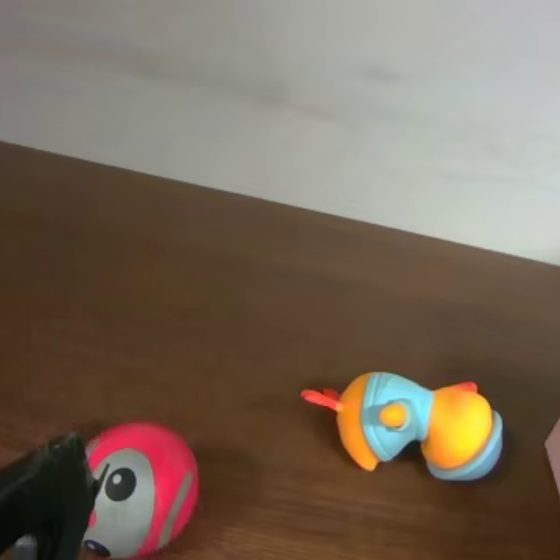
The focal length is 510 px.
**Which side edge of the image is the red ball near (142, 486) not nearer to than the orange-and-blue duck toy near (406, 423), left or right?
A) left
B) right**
B)

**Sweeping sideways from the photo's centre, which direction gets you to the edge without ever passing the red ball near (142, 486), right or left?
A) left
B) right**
B)

